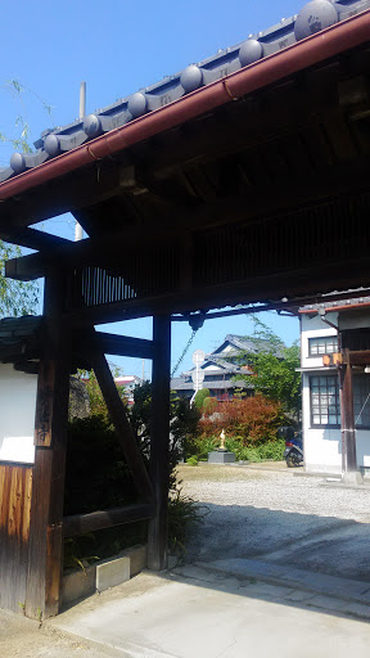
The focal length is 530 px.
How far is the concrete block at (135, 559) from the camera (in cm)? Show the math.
Edges: (129, 548), (139, 573)
True span ≈ 28.4 cm
Span in pixels = √((139 − 129)² + (573 − 548)²) = 27 px
Depth = focal length × true span / span in pixels = 530 × 28.4 / 27 = 557.5 cm
